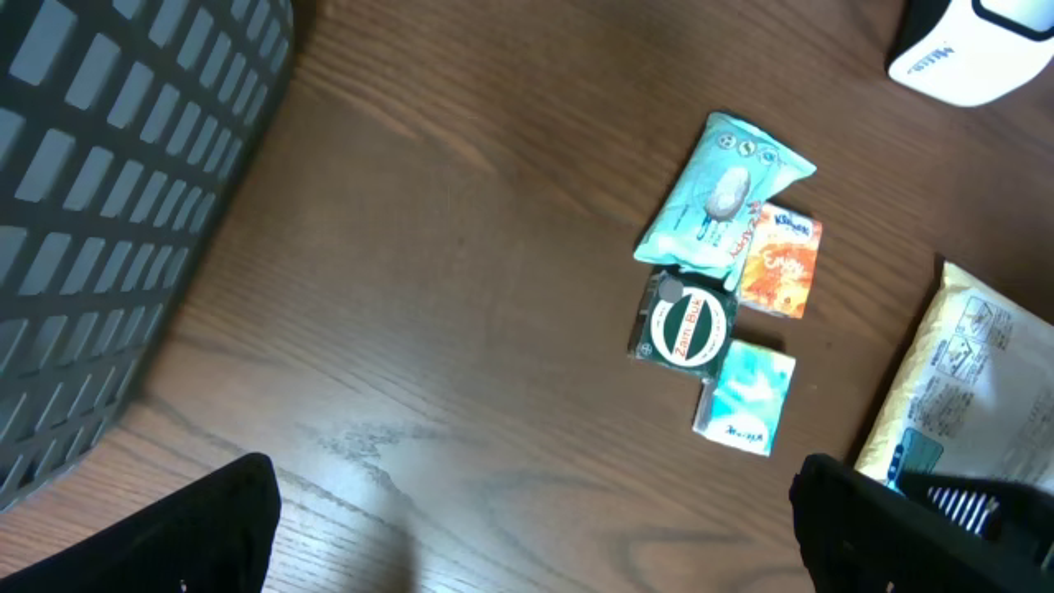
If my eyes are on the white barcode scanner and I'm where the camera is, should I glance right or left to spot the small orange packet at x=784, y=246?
left
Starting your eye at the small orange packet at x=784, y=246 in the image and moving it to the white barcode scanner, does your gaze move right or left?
right
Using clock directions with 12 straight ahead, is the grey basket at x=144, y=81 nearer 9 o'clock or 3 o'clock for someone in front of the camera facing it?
3 o'clock
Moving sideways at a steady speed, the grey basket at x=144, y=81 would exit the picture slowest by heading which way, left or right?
right
